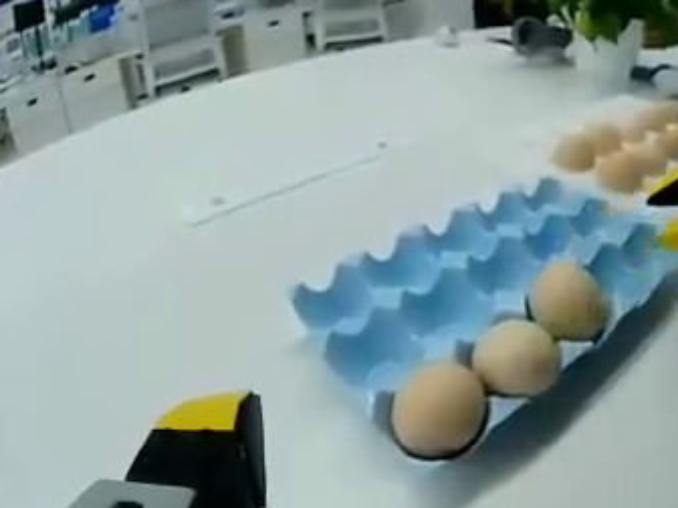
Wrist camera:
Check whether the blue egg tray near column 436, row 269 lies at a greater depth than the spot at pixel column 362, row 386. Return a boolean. true
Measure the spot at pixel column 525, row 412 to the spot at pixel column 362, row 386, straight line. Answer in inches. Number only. 3.4
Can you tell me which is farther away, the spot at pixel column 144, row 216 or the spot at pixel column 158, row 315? spot at pixel column 144, row 216
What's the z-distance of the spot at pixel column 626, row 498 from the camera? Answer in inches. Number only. 5.7
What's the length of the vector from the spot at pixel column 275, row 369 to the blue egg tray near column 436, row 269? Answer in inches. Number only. 4.7
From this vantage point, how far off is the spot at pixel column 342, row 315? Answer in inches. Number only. 10.5
